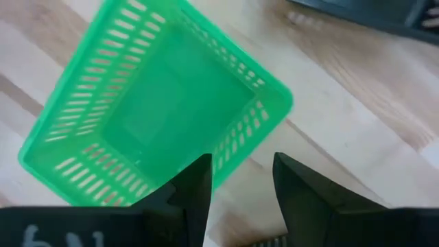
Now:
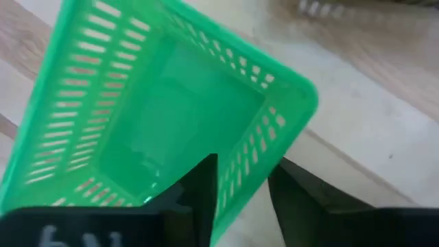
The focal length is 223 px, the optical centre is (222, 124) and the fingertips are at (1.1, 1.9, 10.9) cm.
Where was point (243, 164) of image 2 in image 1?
[231, 144]
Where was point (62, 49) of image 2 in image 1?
[97, 35]
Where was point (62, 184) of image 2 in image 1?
[72, 145]
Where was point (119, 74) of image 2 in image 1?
[134, 57]
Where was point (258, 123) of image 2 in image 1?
[246, 114]
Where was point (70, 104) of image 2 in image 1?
[92, 79]
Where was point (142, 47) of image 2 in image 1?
[156, 36]
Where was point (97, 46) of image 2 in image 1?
[123, 34]
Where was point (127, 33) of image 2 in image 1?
[147, 24]
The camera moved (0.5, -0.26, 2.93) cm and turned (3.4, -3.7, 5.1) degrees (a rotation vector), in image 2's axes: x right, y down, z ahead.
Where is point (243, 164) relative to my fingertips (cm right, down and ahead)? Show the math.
Match in image 1: (231, 144)
Lens distortion: small
Corrected for the turn = (231, 144) rotated by (-3.4, 3.7, -5.1) degrees = (248, 156)
Shift in y = 156 − 164 = -8 px, too small to triangulate
Estimated depth ≈ 12.2 cm
Right of the camera = (x − centre x) × depth / focal length = (243 − 222) × 12.2 / 223 = 1.1 cm
Down from the camera = (y − centre y) × depth / focal length = (164 − 124) × 12.2 / 223 = 2.2 cm
Offset = (right, down, depth) − fingertips = (1.1, 2.2, 12.2) − (1.1, 1.9, 10.9) = (0.0, 0.3, 1.3) cm
If I closed now, would that point be between the fingertips? maybe
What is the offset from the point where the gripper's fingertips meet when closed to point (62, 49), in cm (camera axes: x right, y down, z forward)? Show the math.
Match in image 1: (97, 35)
Lens distortion: small
Corrected for the turn = (97, 35) rotated by (-3.4, 3.7, -5.1) degrees = (111, 63)
Shift in x = 111 − 62 = 49 px
Pixels from centre = 111 − 222 = -111 px
Depth = (focal length × move right − pixels from centre × move ahead) / shift = (223 × 0.5 − (-111) × 2.93) / 49 = (111.5 − (-325.23)) / 49 = 436.73 / 49 = 8.9 cm
Right of the camera = (x − centre x) × depth / focal length = (62 − 222) × 8.9 / 223 = -6.4 cm
Down from the camera = (y − centre y) × depth / focal length = (49 − 124) × 8.9 / 223 = -3.0 cm
Offset = (right, down, depth) − fingertips = (-6.4, -3.0, 8.9) − (1.1, 1.9, 10.9) = (-7.5, -4.9, -2.0) cm
If I closed now, would that point be between the fingertips? no
